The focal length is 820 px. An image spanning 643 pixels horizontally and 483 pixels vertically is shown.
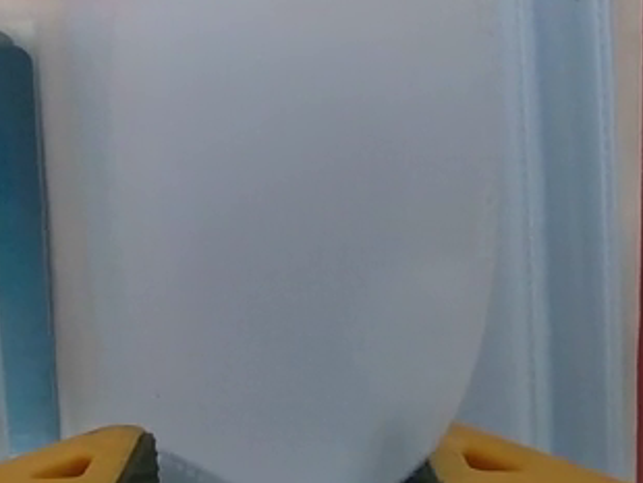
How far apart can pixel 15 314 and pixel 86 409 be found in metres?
0.017

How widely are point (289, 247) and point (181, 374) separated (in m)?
0.022

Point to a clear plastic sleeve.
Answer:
(291, 212)

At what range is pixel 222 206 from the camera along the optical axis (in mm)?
93

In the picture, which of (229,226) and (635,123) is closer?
(229,226)

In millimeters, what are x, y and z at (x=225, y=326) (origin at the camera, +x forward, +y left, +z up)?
(96, 11, -10)

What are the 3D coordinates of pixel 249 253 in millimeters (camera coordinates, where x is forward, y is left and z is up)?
(93, 8, -1)

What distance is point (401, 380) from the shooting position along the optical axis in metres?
0.092

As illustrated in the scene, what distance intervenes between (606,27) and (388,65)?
0.146 feet

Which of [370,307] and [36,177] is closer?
[370,307]

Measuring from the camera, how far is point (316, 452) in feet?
0.315

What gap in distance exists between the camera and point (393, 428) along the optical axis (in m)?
0.093

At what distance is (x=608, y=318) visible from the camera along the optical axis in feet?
0.393

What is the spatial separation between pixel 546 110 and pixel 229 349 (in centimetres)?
5.3

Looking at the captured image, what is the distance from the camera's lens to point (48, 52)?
0.113m

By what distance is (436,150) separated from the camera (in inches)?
3.42

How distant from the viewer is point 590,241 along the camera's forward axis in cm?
11.7

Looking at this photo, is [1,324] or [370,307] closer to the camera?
[370,307]
